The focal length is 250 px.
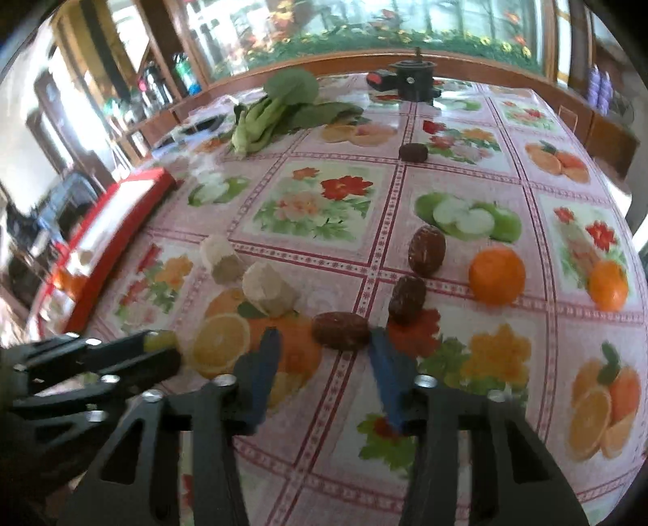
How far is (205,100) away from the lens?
109.0 cm

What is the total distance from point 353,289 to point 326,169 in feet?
0.415

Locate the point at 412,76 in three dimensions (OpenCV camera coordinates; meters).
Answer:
(0.127, -0.273, 0.255)

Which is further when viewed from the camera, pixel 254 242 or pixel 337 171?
pixel 337 171

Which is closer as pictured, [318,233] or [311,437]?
[311,437]

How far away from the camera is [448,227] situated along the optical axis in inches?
6.07

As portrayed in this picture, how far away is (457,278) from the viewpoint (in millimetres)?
133

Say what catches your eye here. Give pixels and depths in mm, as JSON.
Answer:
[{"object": "wrinkled dark brown date", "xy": [341, 330], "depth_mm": 117}]

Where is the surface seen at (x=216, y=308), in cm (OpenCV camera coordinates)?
(-7.2, 2.6, 15.8)

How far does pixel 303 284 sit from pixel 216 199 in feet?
0.477

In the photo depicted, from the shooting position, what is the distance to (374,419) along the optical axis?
0.338 feet

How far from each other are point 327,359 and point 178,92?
1.728m

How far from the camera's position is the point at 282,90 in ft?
0.926

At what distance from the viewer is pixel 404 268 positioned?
5.69 inches

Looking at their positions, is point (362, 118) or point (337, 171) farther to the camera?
point (362, 118)

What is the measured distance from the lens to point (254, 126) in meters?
0.250

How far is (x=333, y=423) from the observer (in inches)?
4.17

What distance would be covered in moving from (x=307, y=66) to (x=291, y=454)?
4.211 feet
